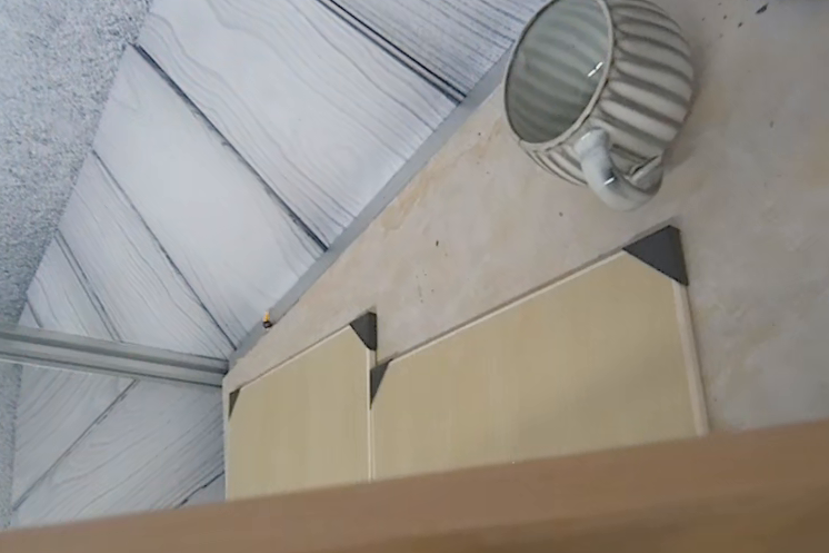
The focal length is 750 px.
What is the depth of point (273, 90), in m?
0.627
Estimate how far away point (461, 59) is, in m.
0.607
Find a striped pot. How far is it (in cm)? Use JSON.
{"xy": [602, 71], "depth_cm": 38.2}
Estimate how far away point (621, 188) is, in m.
0.387
